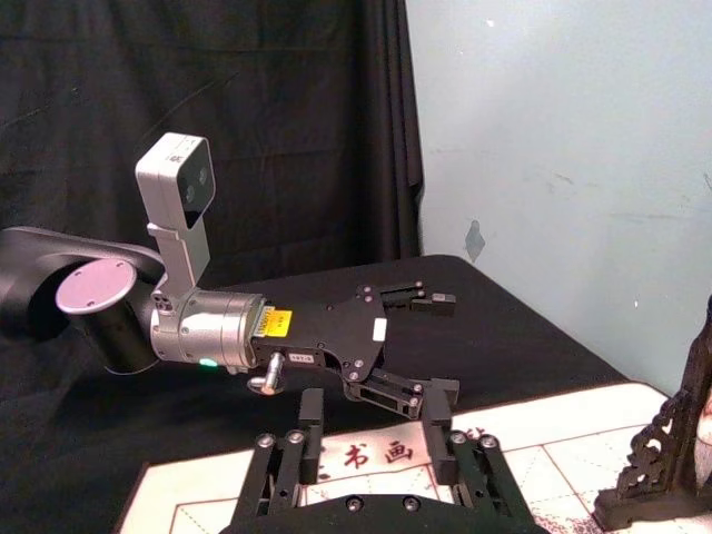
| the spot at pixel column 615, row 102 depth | 422 millimetres |
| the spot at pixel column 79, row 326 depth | 321 millimetres |
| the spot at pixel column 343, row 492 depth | 345 millimetres |
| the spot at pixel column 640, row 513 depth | 290 millimetres |
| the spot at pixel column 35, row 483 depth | 382 millimetres |
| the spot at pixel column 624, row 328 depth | 446 millimetres |
